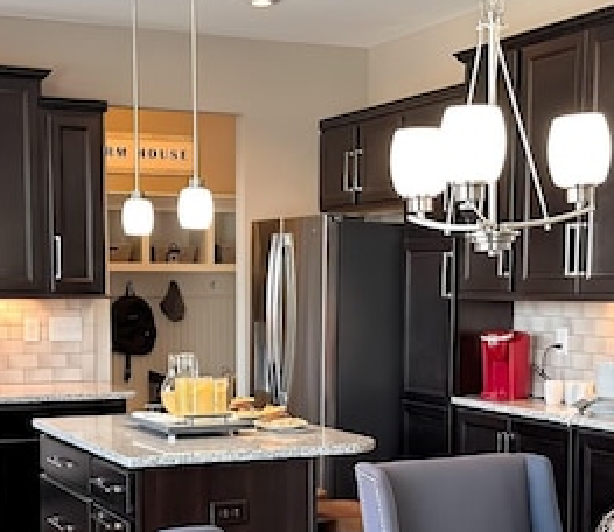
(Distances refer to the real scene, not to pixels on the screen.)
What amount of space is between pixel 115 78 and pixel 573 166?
437 centimetres

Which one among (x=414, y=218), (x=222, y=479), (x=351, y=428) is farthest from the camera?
(x=351, y=428)

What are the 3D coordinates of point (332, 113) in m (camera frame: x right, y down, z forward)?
(0.14, -0.85, 7.16)

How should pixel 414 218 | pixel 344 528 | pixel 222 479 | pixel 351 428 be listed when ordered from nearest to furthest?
1. pixel 414 218
2. pixel 222 479
3. pixel 344 528
4. pixel 351 428

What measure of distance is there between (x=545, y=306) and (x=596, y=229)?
0.91 meters

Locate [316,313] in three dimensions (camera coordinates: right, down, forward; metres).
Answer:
(0.04, 0.24, 6.10)

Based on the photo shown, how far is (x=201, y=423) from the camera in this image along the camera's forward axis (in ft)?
13.2

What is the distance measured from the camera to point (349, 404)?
599 centimetres

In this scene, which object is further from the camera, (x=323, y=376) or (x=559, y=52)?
(x=323, y=376)

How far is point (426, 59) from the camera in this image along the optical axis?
6.66m

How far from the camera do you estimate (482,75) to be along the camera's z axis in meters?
5.40

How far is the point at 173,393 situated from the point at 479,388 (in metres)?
2.03

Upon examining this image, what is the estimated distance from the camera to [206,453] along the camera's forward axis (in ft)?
12.0

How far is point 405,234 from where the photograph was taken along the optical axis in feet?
20.1

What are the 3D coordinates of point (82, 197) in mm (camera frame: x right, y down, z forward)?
(-1090, -331, 6053)

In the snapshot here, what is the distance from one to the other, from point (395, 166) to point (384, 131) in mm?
3824

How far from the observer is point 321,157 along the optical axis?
706 centimetres

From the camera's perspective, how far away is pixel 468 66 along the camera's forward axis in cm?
574

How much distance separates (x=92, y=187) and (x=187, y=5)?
0.99 metres

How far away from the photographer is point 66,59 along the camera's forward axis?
21.0 feet

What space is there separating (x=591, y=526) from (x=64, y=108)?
3.14 metres

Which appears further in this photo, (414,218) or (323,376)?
(323,376)

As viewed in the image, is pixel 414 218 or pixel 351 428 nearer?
pixel 414 218
